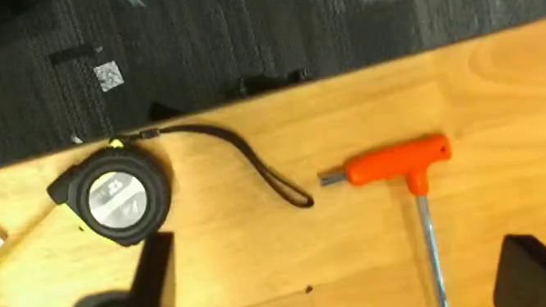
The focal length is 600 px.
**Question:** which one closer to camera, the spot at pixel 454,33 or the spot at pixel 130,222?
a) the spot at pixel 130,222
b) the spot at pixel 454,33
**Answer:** a

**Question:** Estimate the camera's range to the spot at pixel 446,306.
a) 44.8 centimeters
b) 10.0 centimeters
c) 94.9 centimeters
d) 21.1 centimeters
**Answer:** a

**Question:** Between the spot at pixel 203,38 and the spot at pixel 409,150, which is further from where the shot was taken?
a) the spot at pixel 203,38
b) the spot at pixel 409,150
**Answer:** a

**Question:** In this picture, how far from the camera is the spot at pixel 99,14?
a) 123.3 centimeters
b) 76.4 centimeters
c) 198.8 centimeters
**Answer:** a

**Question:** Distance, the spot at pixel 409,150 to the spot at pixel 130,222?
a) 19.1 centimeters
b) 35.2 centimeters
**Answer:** a

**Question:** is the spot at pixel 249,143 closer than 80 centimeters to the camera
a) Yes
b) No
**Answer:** a

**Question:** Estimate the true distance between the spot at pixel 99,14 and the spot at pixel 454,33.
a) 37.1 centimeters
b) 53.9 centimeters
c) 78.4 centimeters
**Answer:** c

